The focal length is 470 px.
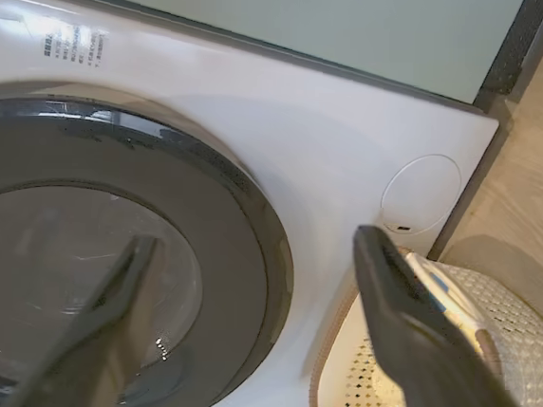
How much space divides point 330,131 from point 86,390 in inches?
17.63

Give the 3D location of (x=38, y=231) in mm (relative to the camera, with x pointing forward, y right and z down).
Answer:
(471, -239, 29)

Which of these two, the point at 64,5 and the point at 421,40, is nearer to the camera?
the point at 64,5

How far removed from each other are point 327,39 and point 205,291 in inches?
11.79

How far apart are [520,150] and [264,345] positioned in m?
0.389

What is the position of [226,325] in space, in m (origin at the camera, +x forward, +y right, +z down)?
(0.547, -0.053, 0.143)

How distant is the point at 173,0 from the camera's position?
386mm

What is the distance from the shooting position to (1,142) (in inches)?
14.49

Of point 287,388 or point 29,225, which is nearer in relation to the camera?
point 29,225

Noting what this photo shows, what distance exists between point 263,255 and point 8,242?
262 mm

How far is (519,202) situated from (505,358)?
225mm

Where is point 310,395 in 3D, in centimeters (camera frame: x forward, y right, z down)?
(63.0, 5.2, 25.6)

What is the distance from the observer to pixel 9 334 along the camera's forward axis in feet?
1.765

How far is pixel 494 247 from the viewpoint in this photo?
1.879 ft

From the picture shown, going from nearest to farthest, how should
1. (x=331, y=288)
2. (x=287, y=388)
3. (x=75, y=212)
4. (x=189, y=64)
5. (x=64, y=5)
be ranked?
(x=64, y=5) < (x=189, y=64) < (x=75, y=212) < (x=331, y=288) < (x=287, y=388)

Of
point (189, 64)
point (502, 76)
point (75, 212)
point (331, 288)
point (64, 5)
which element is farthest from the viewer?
point (331, 288)

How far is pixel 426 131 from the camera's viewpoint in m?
0.530

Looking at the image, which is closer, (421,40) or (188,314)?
(421,40)

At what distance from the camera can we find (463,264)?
2.002 ft

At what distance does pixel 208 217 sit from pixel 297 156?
0.117 metres

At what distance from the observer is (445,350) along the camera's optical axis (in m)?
0.071

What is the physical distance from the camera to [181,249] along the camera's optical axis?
1.661 ft

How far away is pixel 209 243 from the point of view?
1.589ft
